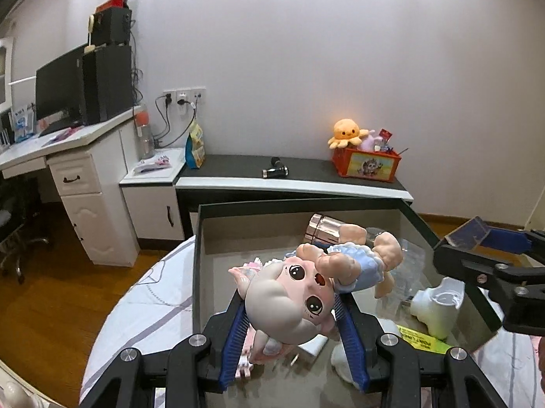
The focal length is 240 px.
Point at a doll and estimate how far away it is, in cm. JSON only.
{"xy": [288, 296], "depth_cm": 9.2}
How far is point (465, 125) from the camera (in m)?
1.214
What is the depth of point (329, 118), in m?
1.205
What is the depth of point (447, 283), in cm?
21.3
